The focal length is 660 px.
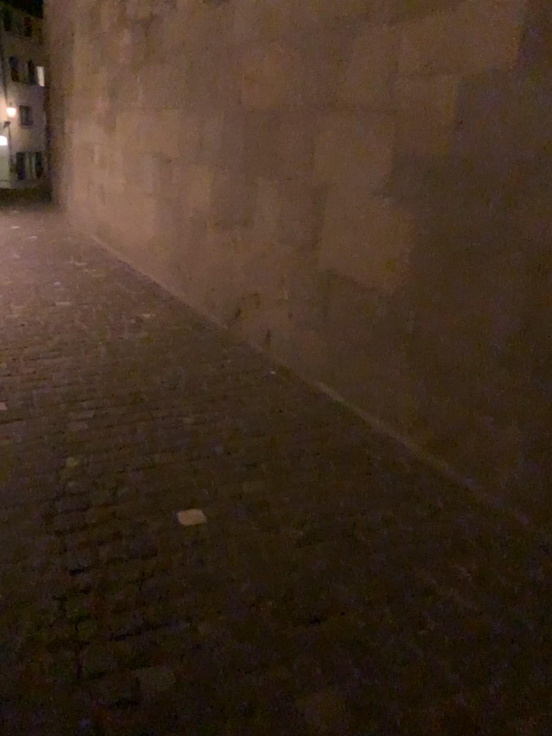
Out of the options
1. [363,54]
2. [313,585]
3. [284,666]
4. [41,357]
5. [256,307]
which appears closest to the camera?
[284,666]

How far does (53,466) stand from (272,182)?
6.83 ft

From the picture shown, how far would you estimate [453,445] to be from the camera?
2651 mm

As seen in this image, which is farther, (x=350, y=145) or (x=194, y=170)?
(x=194, y=170)

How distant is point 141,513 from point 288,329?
173 cm

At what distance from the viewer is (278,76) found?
370cm

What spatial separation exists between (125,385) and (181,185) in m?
2.16

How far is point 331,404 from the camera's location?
3.26 m

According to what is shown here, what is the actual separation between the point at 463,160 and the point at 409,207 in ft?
1.08

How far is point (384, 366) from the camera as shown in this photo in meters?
3.03

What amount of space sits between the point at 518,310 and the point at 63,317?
10.3 feet

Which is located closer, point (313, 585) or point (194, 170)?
point (313, 585)

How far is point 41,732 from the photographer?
4.94 feet

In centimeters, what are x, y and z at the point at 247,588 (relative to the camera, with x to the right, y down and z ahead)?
(-8, 66, 198)

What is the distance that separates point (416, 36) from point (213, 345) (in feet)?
6.77

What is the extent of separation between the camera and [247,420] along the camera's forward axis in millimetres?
3054

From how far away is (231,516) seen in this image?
2326 mm

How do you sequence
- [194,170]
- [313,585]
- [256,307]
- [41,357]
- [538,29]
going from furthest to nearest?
[194,170]
[256,307]
[41,357]
[538,29]
[313,585]

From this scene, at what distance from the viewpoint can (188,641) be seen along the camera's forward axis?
1.77 metres

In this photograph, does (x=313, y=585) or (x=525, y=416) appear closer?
(x=313, y=585)

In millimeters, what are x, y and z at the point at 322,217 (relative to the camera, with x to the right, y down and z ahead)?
(236, -768, 3378)

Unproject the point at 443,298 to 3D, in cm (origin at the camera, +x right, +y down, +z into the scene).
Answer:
(68, -28, 266)

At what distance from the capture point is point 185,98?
16.1 ft
